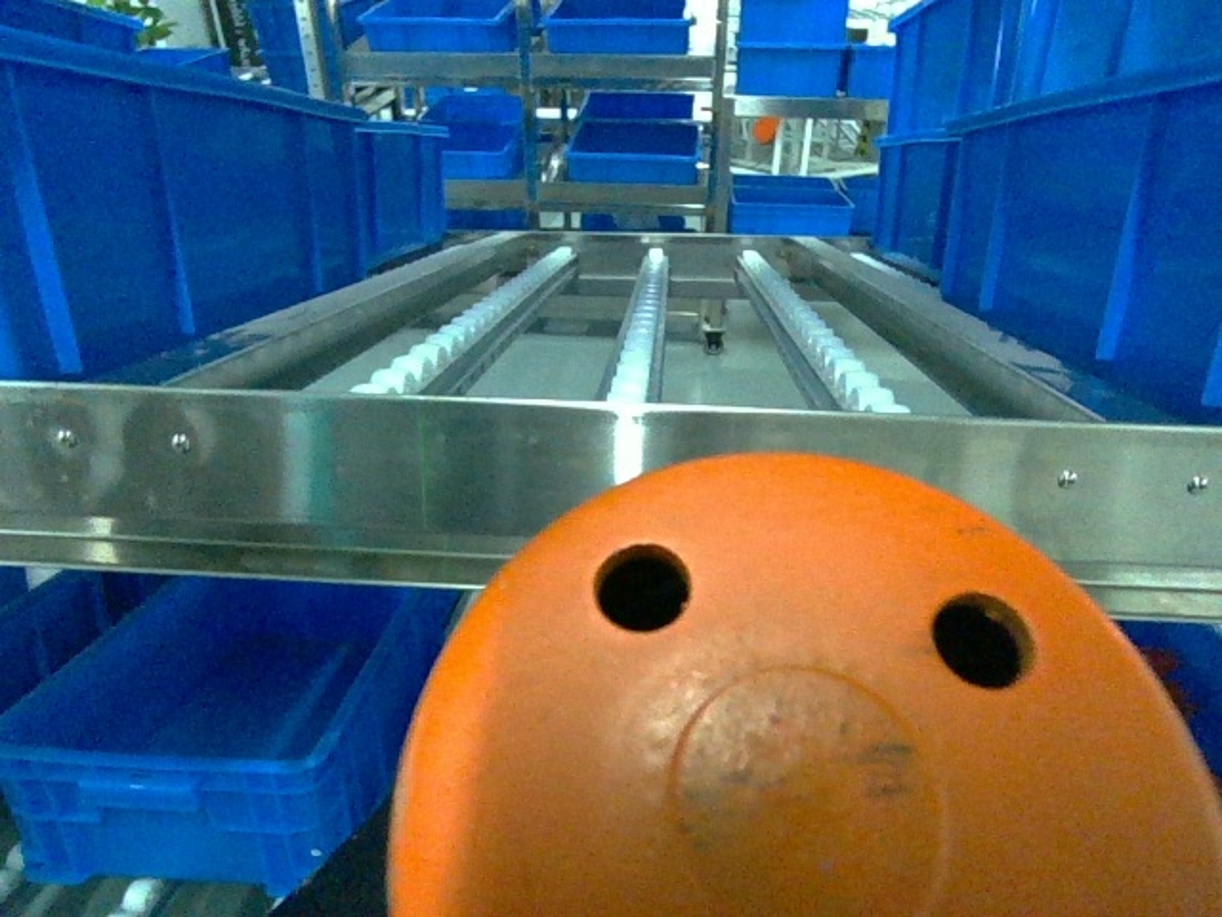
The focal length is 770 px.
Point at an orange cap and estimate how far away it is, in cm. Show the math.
Position in the image: (802, 726)
Edges: (428, 685), (1158, 685)
Apparent span = 1158 - 428 = 730 px
Real span ≈ 6.5 cm
Distance from the camera = focal length × real span / apparent span = 770 × 6.5 / 730 = 6.9 cm
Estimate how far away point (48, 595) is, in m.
0.959
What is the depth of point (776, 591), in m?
0.070
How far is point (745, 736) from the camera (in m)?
0.063
